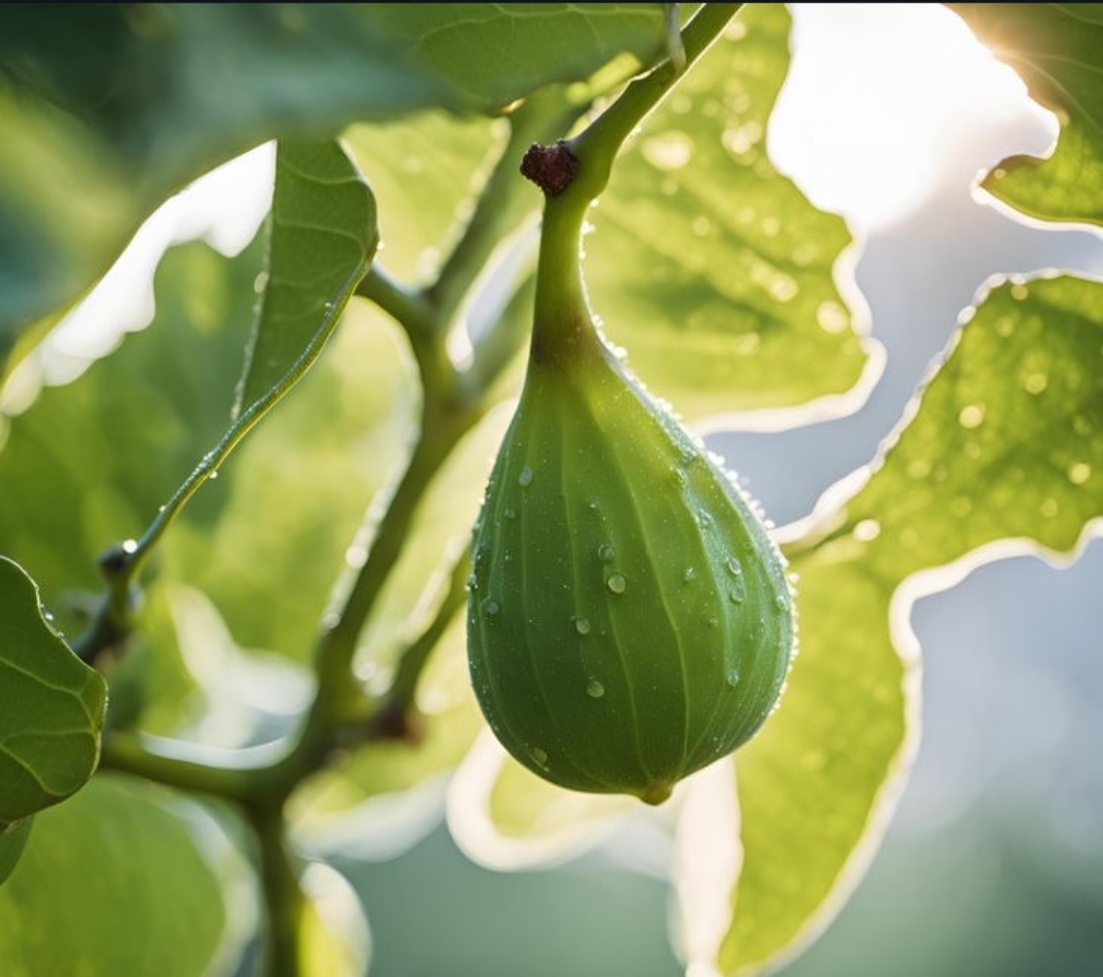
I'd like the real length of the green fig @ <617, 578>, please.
7.3 cm.
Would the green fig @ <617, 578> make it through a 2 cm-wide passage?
No.
